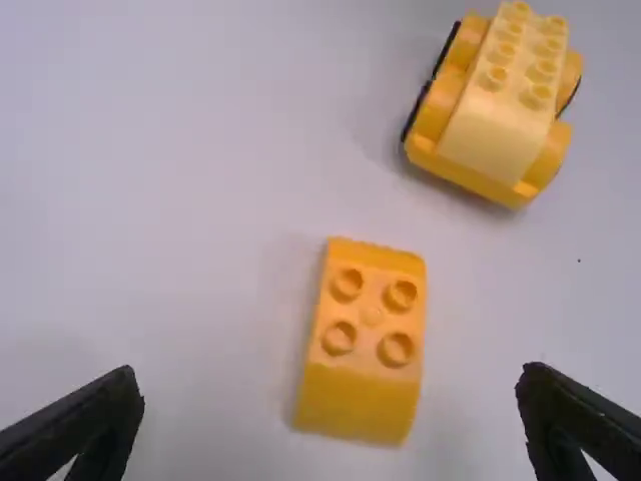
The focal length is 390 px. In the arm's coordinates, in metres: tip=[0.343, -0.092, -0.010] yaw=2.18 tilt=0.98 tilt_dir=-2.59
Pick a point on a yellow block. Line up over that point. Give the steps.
Yellow block: pixel (359, 388)
Spot straight below the gripper: (327, 394)
Offset right in the image: about 0.008 m
Offset up in the image: about 0.001 m
Image right, in the arm's axes = (cos(yaw), sin(yaw)) = (cos(2.18), sin(2.18)) = (-0.572, 0.820)
Image up, in the arm's axes = (-sin(yaw), cos(yaw)) = (-0.820, -0.572)
Move = offset right * image right + offset up * image up = 0.008 * (-0.572, 0.820) + 0.001 * (-0.820, -0.572) = (-0.005, 0.006) m
Goal = tip + move = (0.343, -0.092) + (-0.005, 0.006) = (0.338, -0.086) m
Distance to move = sqrt((-0.005)^2 + 0.006^2) = 0.008 m
Lined up before the move (within 0.02 m)? 0.008 < 0.02, so yes
